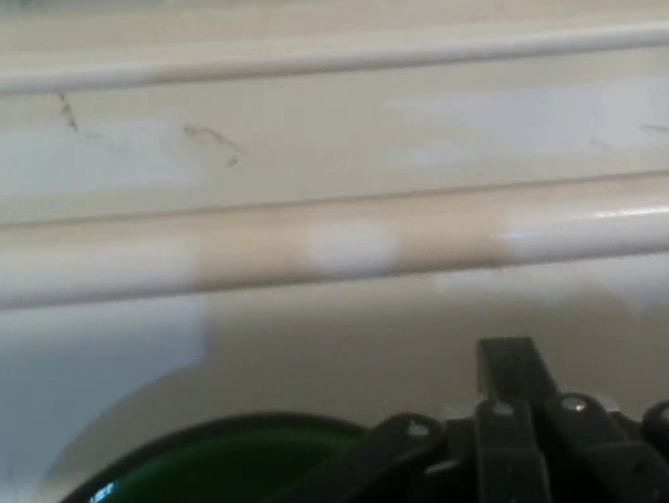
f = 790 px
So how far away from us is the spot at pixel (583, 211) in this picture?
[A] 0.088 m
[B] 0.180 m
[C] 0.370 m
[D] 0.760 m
[B]
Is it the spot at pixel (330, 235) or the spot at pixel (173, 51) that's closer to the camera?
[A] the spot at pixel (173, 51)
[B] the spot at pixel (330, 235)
[A]
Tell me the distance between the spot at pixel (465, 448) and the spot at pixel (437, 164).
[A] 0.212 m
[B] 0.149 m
[A]
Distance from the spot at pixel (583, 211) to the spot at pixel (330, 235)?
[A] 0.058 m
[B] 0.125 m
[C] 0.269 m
[A]
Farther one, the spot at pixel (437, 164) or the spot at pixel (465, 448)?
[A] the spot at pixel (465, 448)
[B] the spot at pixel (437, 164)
[B]
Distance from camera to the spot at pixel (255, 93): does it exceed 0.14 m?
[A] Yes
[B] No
[A]
